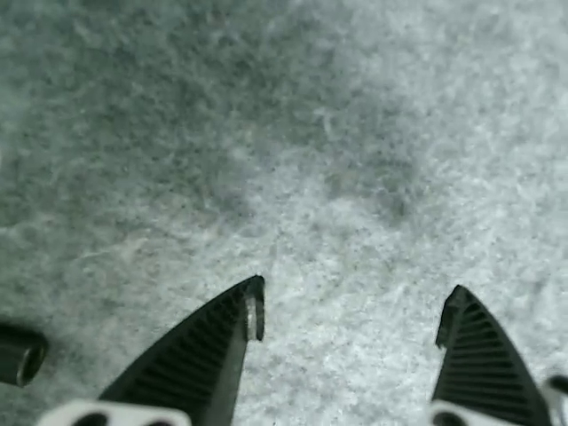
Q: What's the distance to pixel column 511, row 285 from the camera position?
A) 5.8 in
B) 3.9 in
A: A) 5.8 in
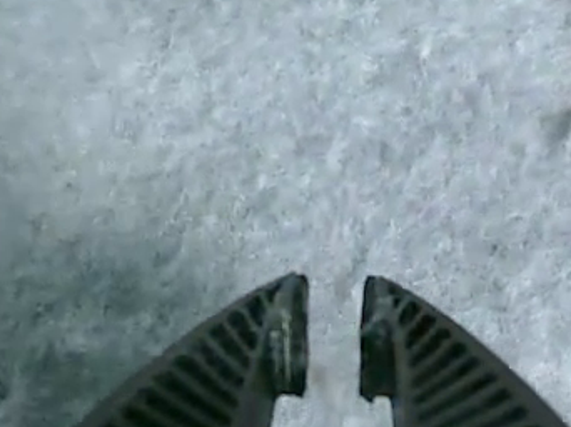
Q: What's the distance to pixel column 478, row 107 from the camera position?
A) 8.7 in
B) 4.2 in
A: A) 8.7 in
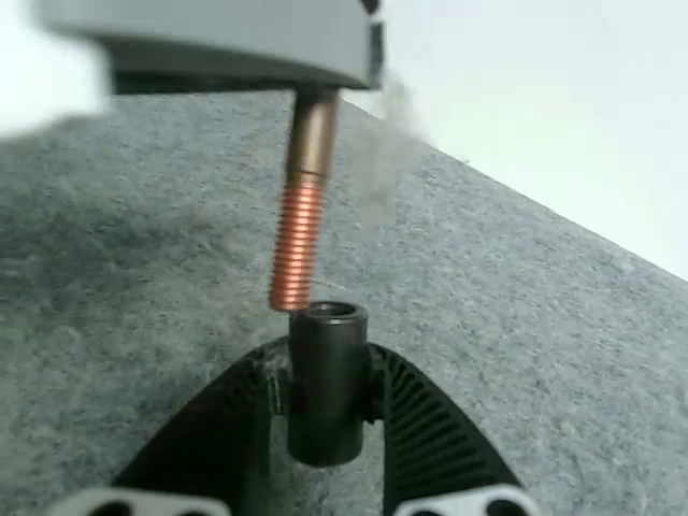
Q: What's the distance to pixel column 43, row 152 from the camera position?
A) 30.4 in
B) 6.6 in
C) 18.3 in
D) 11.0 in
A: D) 11.0 in
